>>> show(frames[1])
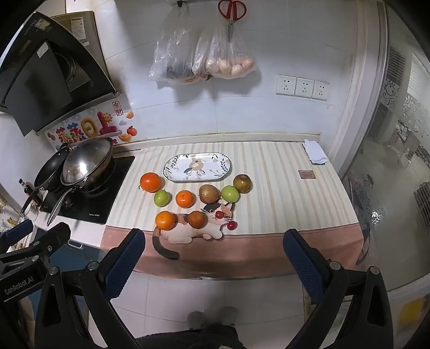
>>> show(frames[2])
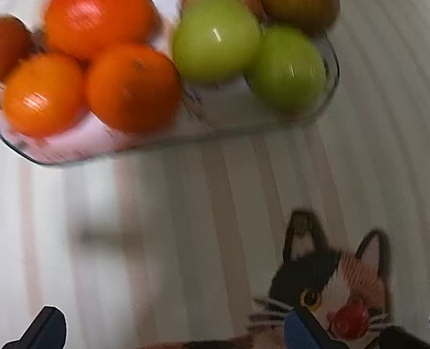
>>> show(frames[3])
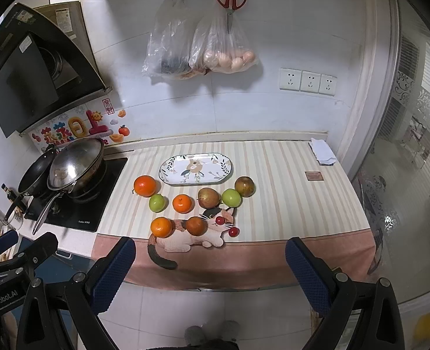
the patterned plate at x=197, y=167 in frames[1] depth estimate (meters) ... 0.694
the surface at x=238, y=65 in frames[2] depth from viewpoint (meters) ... 0.177
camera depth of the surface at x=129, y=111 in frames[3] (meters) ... 0.709
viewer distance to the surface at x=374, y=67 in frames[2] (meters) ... 0.270
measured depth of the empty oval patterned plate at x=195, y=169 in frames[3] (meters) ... 0.698
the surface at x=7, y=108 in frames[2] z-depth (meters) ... 0.164
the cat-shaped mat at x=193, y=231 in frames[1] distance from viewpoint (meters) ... 0.515
